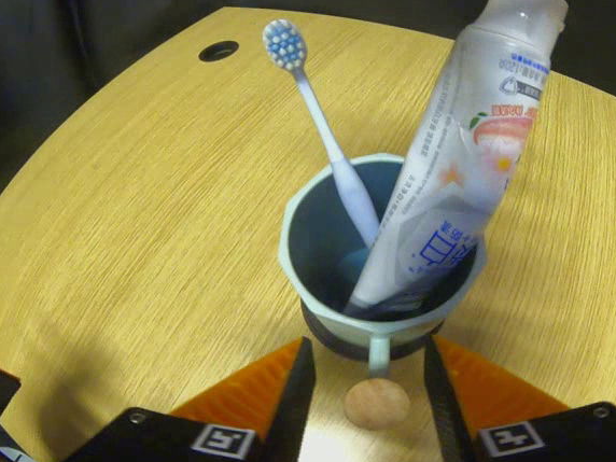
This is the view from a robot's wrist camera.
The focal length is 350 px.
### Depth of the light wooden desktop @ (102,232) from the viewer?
It's 11.0 inches away.

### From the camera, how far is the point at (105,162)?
The camera is 12.8 inches from the point at (105,162).

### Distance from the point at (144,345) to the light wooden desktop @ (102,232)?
Close to 5.0 inches.

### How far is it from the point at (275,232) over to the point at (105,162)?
I get 9.0 inches.

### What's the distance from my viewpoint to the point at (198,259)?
9.9 inches from the camera.

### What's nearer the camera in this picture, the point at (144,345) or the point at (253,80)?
The point at (144,345) is closest.

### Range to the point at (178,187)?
Maybe 11.3 inches.

